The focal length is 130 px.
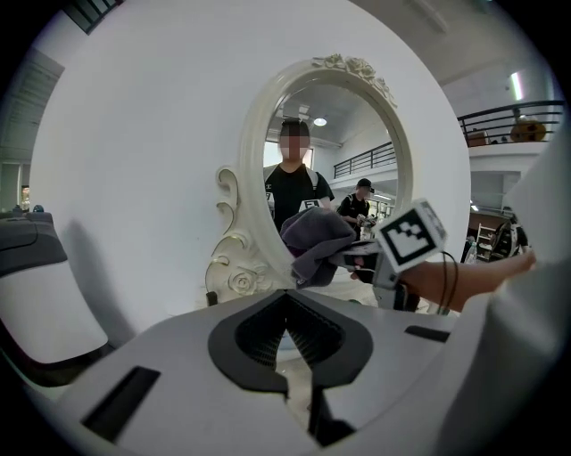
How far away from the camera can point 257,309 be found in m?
0.075

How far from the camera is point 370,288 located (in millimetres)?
357

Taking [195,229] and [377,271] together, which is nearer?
[377,271]

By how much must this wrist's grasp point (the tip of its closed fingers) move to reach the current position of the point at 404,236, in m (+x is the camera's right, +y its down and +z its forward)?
(0.130, -0.042, 0.013)

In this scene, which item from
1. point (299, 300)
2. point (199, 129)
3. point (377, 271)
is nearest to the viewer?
point (299, 300)

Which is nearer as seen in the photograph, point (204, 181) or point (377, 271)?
point (377, 271)

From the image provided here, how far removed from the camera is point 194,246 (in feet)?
0.866

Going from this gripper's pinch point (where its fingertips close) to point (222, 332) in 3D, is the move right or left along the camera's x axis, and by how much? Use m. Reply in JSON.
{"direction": "left", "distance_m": 0.037}

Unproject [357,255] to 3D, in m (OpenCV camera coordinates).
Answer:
(0.110, 0.043, 0.186)

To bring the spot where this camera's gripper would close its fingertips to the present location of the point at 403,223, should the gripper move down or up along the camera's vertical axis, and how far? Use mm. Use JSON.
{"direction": "up", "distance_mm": 57}

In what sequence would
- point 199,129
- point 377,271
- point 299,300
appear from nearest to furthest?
point 299,300, point 377,271, point 199,129

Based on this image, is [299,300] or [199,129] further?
[199,129]

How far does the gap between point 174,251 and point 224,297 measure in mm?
158

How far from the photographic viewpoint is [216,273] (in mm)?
260

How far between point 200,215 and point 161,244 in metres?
0.127

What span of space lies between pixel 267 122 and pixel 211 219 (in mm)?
223

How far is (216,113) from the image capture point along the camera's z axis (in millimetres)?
212

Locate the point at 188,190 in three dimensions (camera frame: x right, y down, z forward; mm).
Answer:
(-195, -75, 237)

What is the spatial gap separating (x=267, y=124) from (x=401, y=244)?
29.1 centimetres

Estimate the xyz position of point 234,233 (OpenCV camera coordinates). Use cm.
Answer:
(-9.7, 1.4, 25.4)

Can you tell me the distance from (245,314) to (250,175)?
0.734 ft

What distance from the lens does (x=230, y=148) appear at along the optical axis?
232 mm

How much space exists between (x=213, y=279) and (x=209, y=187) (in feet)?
0.632

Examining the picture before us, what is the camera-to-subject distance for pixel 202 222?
255 mm

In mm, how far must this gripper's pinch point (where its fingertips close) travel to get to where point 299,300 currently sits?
23

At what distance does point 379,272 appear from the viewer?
14.9 centimetres

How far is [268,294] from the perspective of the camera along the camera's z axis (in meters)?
0.098
